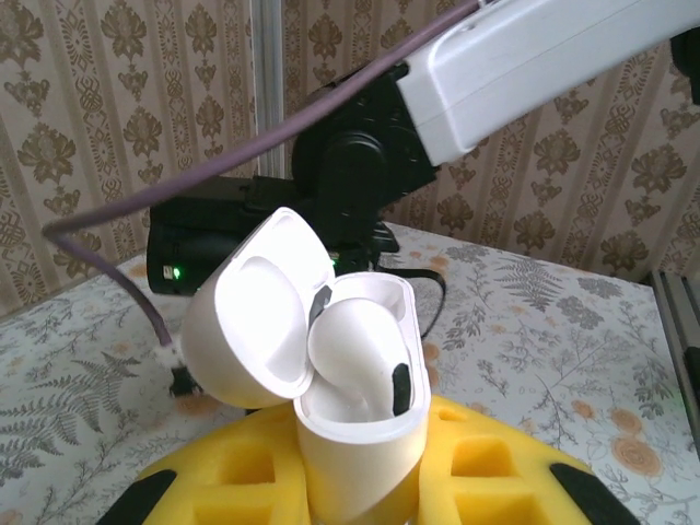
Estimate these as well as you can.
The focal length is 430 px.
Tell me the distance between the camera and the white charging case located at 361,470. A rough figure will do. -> 0.06 metres.
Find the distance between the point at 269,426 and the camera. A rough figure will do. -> 0.07 metres.
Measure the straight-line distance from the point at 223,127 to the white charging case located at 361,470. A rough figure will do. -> 0.81 metres.
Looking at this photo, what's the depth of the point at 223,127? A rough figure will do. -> 0.78 metres.
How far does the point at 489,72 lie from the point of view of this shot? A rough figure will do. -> 0.20 metres.
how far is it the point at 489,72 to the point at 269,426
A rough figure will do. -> 0.19 metres.
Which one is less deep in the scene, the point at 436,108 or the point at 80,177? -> The point at 436,108.
